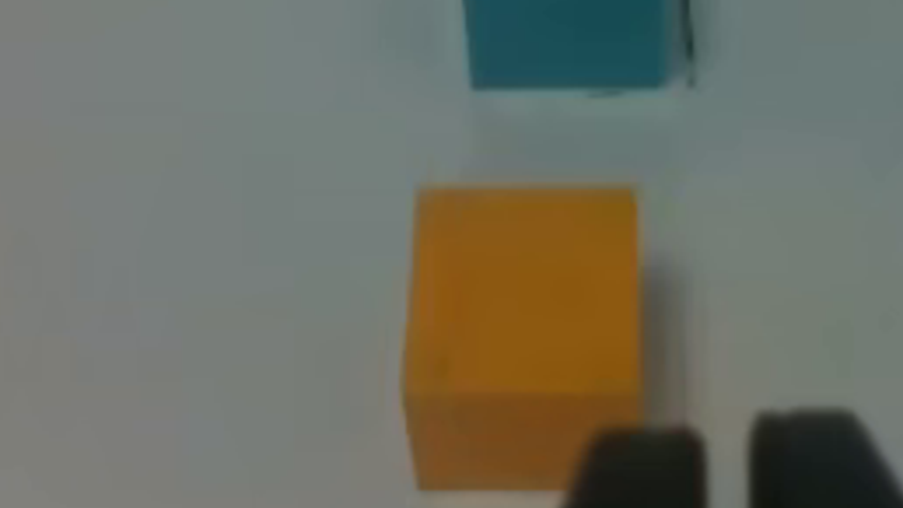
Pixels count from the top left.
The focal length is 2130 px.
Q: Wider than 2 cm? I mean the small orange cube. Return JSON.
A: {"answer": true}
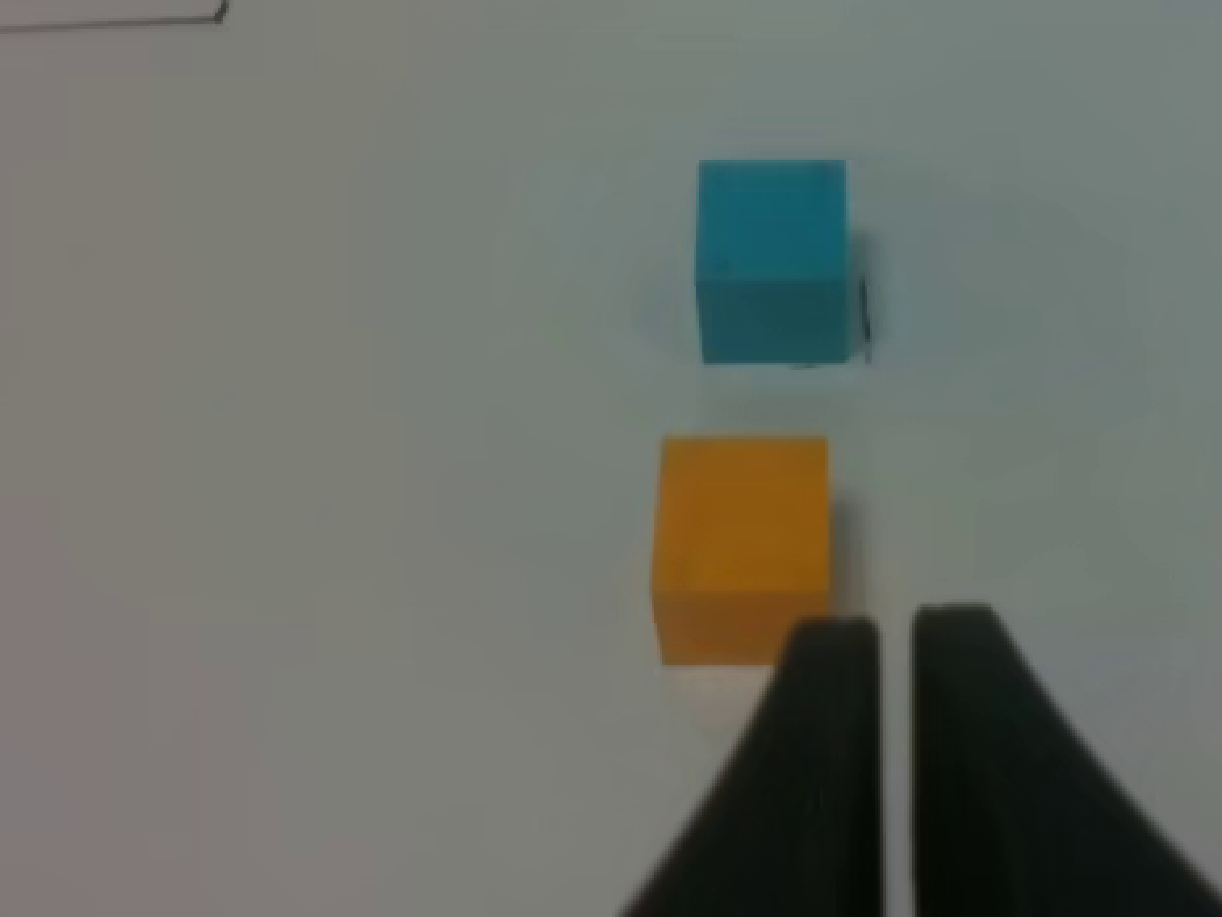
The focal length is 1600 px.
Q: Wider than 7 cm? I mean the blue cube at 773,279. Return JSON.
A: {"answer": false}
